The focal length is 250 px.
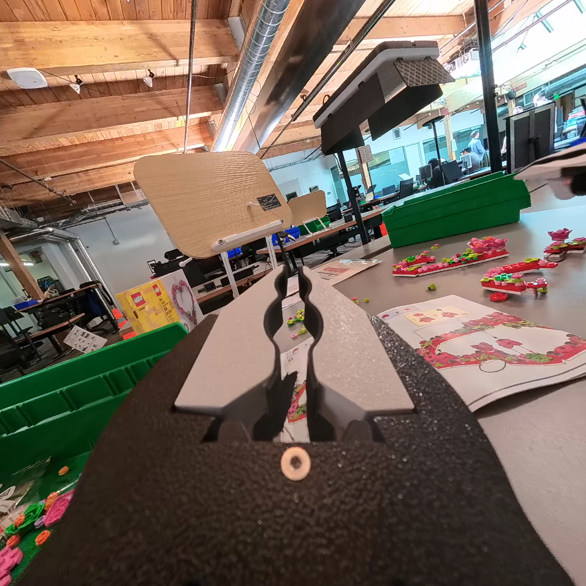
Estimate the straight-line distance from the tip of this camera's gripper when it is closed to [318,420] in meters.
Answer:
0.128

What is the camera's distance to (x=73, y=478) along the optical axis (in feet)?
0.760

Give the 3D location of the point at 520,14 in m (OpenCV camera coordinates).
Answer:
(3.915, -4.791, 4.225)

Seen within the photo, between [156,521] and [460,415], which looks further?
[460,415]

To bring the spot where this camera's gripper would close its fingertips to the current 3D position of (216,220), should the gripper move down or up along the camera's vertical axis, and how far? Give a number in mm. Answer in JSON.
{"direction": "up", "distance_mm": 147}

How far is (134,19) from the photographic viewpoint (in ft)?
8.579

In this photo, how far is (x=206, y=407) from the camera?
0.209 feet

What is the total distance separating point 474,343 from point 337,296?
190 mm

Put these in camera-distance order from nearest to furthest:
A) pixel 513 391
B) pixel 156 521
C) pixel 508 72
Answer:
1. pixel 156 521
2. pixel 513 391
3. pixel 508 72

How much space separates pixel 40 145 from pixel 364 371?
628.0 cm

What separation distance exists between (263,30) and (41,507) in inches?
133.33

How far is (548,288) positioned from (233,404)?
367 millimetres

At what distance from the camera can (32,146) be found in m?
4.006

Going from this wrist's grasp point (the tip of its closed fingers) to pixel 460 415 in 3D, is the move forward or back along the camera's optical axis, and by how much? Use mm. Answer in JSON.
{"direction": "back", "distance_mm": 90}

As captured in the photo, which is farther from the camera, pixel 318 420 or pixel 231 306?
pixel 318 420

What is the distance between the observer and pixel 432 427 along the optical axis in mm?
60

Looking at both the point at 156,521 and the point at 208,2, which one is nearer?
the point at 156,521

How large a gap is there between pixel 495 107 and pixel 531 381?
173.6 centimetres

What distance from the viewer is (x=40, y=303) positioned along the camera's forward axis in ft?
15.034

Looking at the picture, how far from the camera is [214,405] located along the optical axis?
6.4 cm

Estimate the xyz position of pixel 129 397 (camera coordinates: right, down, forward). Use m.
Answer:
(-0.044, 0.028, 0.066)

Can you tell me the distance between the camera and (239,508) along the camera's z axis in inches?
1.72

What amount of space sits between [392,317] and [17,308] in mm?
6344

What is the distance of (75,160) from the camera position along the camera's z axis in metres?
4.444

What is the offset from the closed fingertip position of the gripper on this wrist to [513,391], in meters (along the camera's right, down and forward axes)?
(0.148, 0.081, 0.013)

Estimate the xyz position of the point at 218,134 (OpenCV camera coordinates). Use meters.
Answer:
(-1.312, -2.777, 4.305)

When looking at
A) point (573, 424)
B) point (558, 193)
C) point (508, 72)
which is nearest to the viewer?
point (573, 424)
